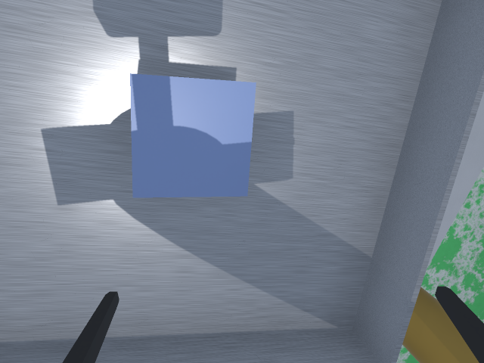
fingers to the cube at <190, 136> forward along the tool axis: 7.7 cm
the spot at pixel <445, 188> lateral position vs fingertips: 11.7 cm to the right
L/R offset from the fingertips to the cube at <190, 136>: 3.3 cm to the left
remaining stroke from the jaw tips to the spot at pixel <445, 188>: 11.3 cm
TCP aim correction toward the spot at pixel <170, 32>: 4.9 cm to the left, 6.4 cm up
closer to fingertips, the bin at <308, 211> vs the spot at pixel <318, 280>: the bin at <308, 211>
